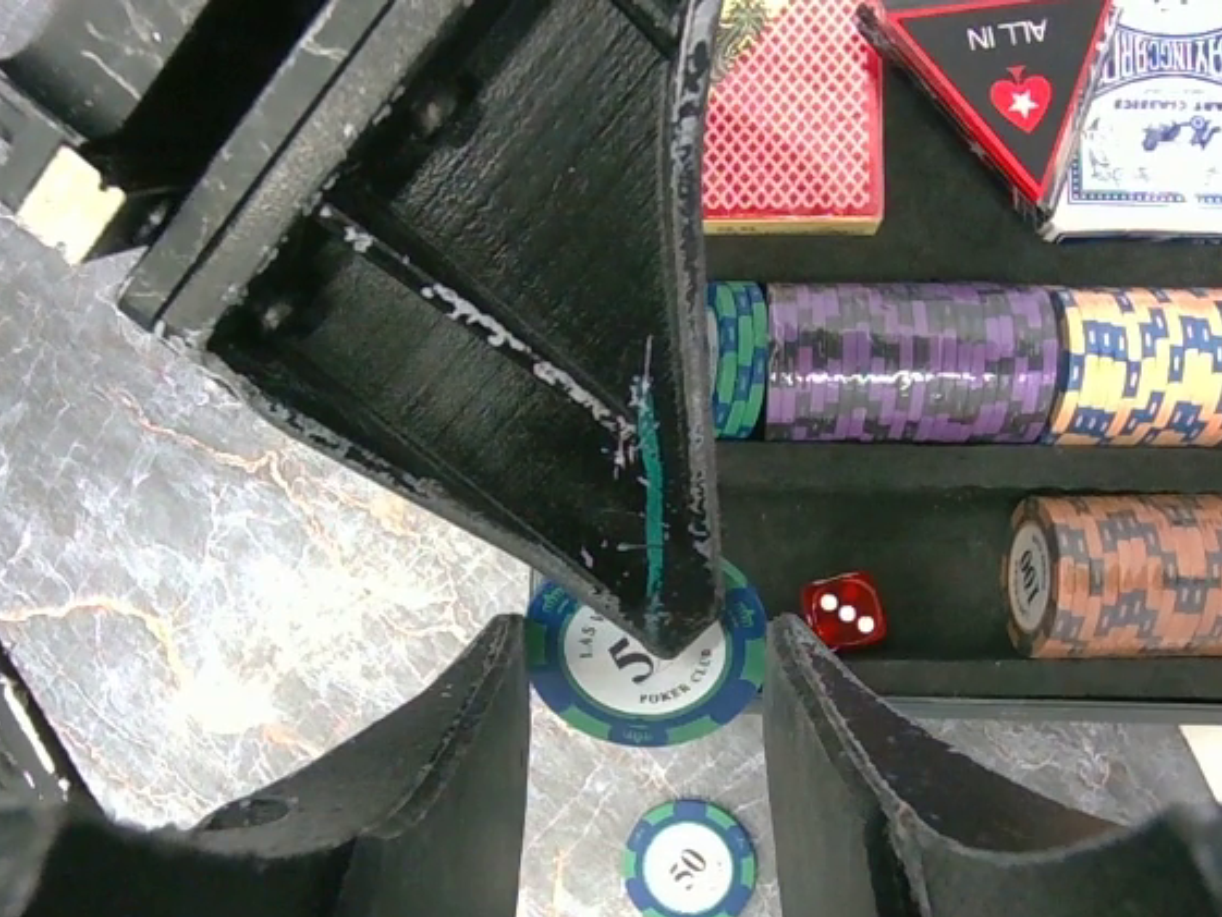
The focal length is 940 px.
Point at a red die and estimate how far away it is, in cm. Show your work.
Position in the image: (839, 600)
Opposite edges: (834, 579), (851, 646)
Span in pixels = √((851 - 834)² + (646 - 579)²) = 69 px
Actual span ≈ 1.7 cm
Depth = focal length × actual span / span in pixels = 940 × 1.7 / 69 = 23.2 cm
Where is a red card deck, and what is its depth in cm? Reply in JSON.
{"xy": [796, 96], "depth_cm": 23.3}
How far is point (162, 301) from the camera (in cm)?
9.7
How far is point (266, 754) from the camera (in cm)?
30.2
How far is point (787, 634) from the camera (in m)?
0.130
